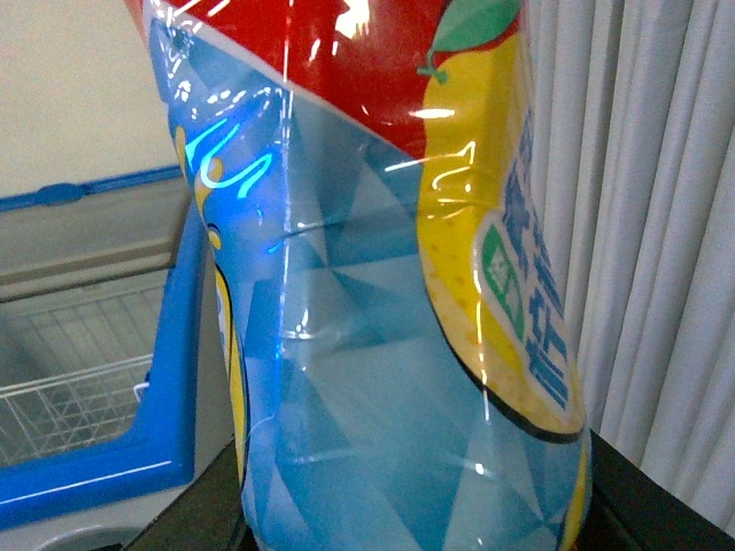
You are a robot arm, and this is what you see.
Query: Give the 3D distance separating the spot at x=116, y=242 and the spot at x=657, y=312. Use a full sentence.
Result: The distance from the spot at x=116, y=242 to the spot at x=657, y=312 is 65.7 cm.
Query: Checking: how far is the spot at x=485, y=264 from my camera right now? Answer in a sentence.
Result: The distance between the camera and the spot at x=485, y=264 comes out to 6.2 cm.
Query: depth from camera for the spot at x=589, y=319
Use a full sentence.
Result: The estimated depth of the spot at x=589, y=319 from the camera is 49.1 cm.
Query: What is the direct line distance between the spot at x=609, y=494 and the spot at x=649, y=147? Use a full sentence.
Result: Measured in 3D, the distance from the spot at x=609, y=494 to the spot at x=649, y=147 is 38.4 cm.
Query: Work out whether the spot at x=649, y=147 or the spot at x=609, y=494 is the more distant one. Use a full sentence.
Result: Ranking the spot at x=649, y=147 and the spot at x=609, y=494 by depth, the farther comes out as the spot at x=649, y=147.
Query: Estimate the distance from the camera to the spot at x=353, y=284. Use a full sentence.
Result: The distance from the camera to the spot at x=353, y=284 is 6.3 cm.
Query: What distance separates the spot at x=657, y=312 from the camera? Use a full sentence.
Result: The range from the camera to the spot at x=657, y=312 is 40.2 cm.
